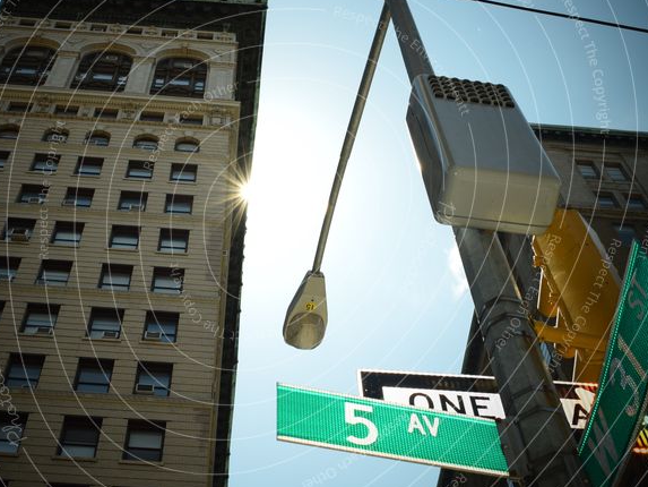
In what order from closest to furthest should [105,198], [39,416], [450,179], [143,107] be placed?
[450,179]
[39,416]
[105,198]
[143,107]

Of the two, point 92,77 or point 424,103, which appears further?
point 92,77

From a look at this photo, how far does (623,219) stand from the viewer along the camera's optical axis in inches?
1445

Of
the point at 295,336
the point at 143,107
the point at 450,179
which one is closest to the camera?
the point at 450,179

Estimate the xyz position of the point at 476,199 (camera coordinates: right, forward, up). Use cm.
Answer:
(57, 236, 16)

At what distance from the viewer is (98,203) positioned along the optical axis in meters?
31.9

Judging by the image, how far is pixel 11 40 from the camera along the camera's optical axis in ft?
142

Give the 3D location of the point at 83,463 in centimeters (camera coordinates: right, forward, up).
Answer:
(-870, 2153, -795)

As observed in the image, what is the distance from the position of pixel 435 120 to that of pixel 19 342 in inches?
1056

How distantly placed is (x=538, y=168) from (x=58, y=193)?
33.7m

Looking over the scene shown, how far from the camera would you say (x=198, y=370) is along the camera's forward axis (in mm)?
25835

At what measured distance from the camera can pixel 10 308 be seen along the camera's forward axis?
86.5ft

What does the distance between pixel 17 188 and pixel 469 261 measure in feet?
112

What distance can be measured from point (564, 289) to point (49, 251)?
98.7 feet

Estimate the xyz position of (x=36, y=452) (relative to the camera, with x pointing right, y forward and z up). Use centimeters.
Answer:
(-1040, 2146, -756)

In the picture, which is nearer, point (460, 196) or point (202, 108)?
point (460, 196)

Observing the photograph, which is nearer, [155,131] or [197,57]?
[155,131]

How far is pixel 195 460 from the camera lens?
2267 centimetres

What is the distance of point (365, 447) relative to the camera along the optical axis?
3726 millimetres

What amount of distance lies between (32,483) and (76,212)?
15080mm

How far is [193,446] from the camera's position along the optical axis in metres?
23.1

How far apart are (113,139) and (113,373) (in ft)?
54.5

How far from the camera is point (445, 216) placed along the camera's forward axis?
241 cm
